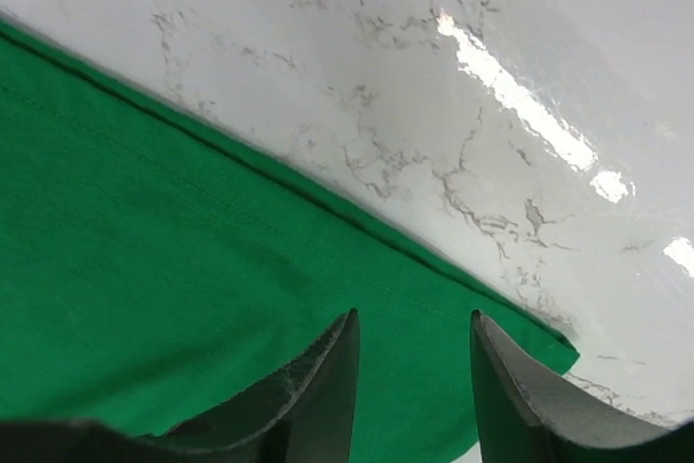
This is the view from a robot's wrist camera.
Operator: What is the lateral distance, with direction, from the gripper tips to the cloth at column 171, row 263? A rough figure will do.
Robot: left 3 inches
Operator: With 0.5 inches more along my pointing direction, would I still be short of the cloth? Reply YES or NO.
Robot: YES
